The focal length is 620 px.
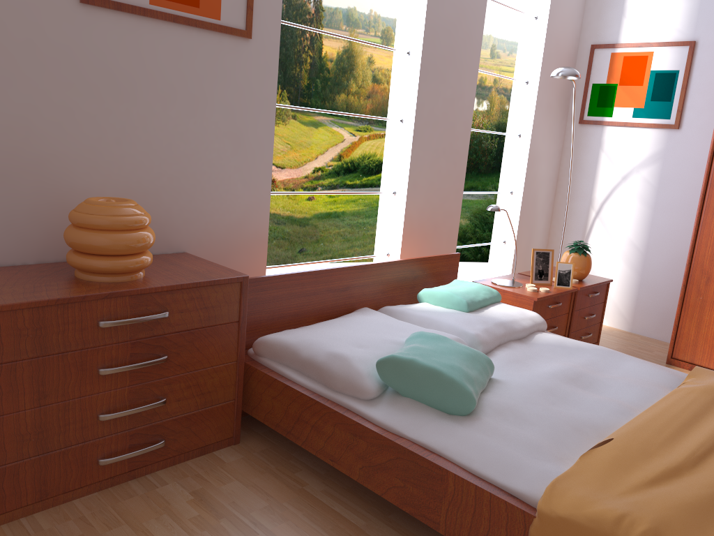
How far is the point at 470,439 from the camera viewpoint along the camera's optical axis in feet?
5.68

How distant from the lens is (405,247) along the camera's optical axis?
131 inches

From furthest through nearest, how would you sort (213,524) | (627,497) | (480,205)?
(480,205), (213,524), (627,497)

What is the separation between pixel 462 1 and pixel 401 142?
31.6 inches

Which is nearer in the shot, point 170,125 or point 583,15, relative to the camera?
point 170,125

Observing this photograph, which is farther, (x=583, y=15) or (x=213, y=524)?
(x=583, y=15)

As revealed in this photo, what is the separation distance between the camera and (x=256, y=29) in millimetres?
2390

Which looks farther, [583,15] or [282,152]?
[282,152]

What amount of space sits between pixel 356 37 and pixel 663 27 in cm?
242

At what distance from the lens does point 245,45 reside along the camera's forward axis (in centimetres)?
237

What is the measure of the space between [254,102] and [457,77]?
1353 millimetres

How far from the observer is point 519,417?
1.91m

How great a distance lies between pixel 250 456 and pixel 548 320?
173cm

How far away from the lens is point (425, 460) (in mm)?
1676

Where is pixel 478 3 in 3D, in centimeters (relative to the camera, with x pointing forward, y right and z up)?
(333, 66, 142)

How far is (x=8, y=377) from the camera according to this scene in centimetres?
161

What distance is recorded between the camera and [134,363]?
6.05 feet

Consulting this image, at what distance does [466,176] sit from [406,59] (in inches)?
119

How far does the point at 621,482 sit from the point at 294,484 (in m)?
0.99

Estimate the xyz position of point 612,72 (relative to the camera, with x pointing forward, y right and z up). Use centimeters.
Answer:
(405, 168, 128)

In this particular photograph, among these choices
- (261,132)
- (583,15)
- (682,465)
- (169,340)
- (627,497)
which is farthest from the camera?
(583,15)

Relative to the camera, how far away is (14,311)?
159 cm

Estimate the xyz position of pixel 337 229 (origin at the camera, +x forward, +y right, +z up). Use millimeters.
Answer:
(5580, -173, 349)
